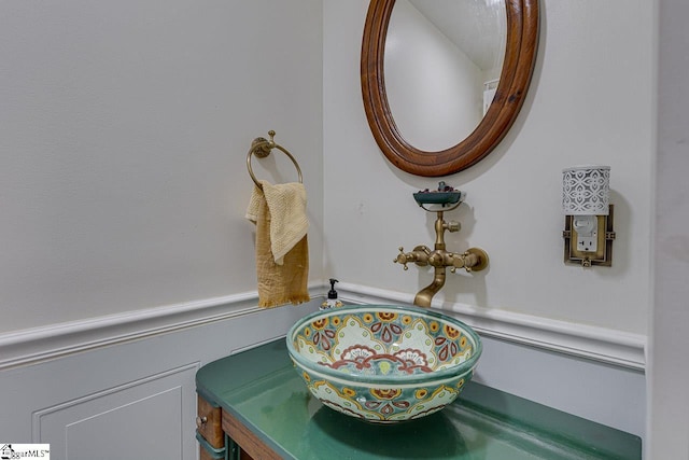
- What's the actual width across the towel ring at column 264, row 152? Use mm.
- 164 mm
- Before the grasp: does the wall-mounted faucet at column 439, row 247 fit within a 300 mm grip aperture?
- yep
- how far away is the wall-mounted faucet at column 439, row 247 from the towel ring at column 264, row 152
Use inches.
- 22.3 in
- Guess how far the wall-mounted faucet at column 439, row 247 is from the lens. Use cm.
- 98.7 cm
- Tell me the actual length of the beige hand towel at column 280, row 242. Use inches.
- 12.4 in
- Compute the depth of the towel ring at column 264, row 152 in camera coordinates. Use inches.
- 45.6 in
